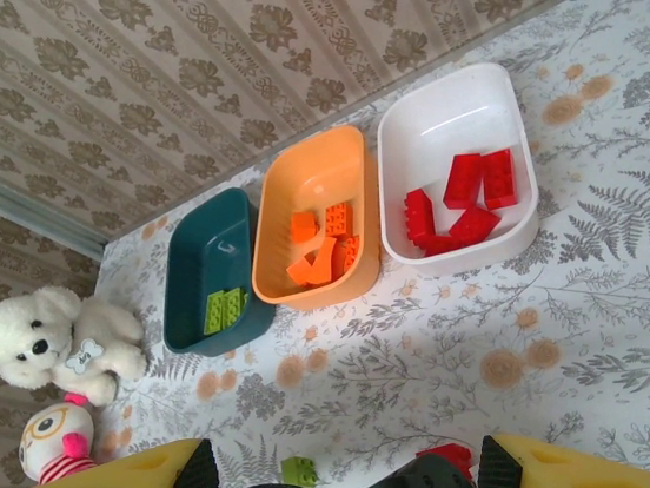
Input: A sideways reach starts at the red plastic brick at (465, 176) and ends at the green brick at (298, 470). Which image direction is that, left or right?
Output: left
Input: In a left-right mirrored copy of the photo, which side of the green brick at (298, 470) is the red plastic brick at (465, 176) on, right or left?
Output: left
